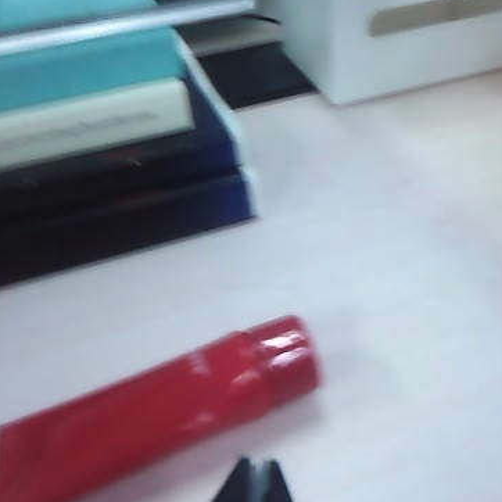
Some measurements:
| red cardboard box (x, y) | can't see any red cardboard box |
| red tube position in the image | x=147, y=415 |
